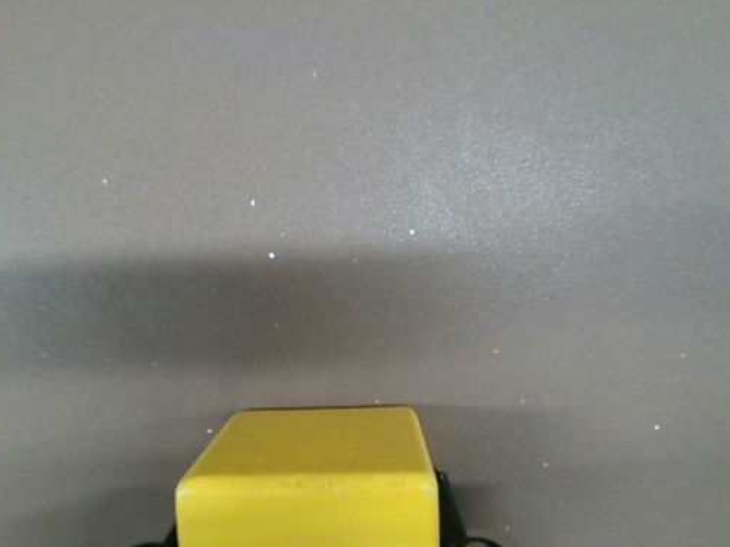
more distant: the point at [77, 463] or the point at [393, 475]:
The point at [77, 463]
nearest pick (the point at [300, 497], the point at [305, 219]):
The point at [300, 497]
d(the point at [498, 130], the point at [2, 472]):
16.6 cm
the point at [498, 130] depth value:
15.2 cm
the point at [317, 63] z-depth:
15.2 cm
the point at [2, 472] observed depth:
15.5 cm
